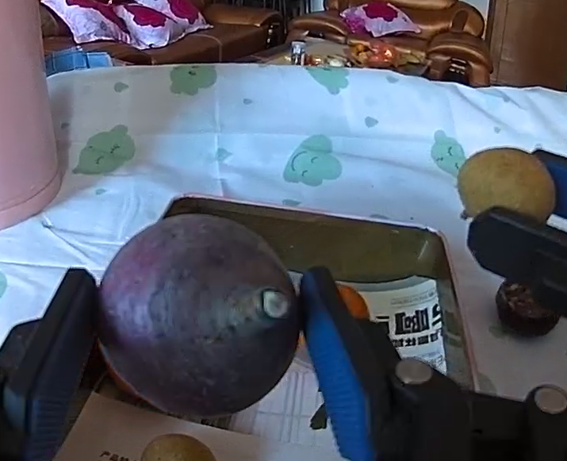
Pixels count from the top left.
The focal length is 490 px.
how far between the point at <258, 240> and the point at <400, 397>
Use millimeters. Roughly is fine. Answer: Close to 53 millimetres.
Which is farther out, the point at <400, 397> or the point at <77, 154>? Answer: The farther one is the point at <77, 154>.
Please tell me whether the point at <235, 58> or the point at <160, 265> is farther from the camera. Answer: The point at <235, 58> is farther.
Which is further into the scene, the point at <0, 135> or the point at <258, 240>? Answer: The point at <0, 135>, it's more distant.
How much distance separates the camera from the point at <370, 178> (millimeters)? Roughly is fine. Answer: It's 401 millimetres away.
